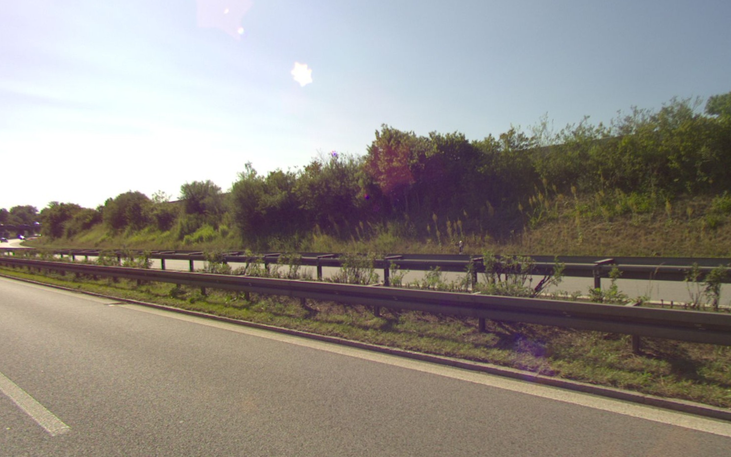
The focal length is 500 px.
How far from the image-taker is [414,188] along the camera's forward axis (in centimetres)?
3264

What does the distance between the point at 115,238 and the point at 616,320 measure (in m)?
82.3

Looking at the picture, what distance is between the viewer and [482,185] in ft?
97.7

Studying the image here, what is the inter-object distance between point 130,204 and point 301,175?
47153 mm

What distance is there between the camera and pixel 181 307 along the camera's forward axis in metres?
11.4

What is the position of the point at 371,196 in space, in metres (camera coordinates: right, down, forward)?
(0.50, -2.22, 35.74)

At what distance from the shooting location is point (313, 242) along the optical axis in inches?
1476

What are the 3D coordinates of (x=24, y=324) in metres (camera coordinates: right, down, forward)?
(-6.66, 1.83, 10.19)

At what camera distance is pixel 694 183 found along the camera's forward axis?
21483 mm

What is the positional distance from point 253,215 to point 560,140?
2670cm

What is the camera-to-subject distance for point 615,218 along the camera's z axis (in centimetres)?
2274

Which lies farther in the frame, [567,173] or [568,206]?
[567,173]

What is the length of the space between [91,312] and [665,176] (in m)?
23.7

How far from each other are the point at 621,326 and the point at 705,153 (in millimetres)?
20218

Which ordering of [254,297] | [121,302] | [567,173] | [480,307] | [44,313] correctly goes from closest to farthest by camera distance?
[480,307] < [254,297] < [44,313] < [121,302] < [567,173]

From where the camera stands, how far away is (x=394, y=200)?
1372 inches

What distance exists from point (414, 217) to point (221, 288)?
22.7m

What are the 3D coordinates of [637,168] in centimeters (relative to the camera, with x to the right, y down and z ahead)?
(1328, -285, 2349)

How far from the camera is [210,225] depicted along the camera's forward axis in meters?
53.0

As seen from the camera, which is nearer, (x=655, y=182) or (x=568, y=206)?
(x=655, y=182)

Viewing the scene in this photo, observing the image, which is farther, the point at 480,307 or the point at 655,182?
the point at 655,182

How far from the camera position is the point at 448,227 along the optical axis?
2948 cm

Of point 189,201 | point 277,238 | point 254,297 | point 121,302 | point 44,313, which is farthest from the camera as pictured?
point 189,201
